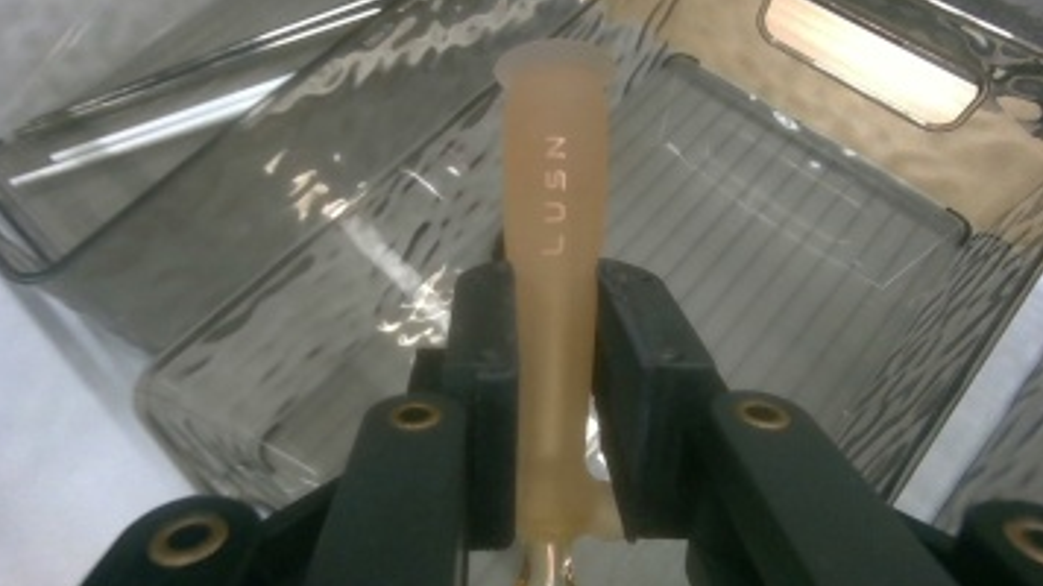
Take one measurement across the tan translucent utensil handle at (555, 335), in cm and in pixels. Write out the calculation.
Real size ≈ 6.9 cm
Opposite edges: (555, 42), (555, 540)
Size in pixels = 540 - 42 = 498 px
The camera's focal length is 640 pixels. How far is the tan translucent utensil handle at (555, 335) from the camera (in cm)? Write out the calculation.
Distance = focal length × real size / size in pixels = 640 × 6.9 / 498 = 8.9 cm
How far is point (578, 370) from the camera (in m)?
0.088
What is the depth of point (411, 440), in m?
0.064
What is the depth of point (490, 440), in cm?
7.2
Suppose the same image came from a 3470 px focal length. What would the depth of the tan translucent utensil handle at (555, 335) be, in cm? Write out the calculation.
Distance = focal length × real size / size in pixels = 3470 × 6.9 / 498 = 48.1 cm
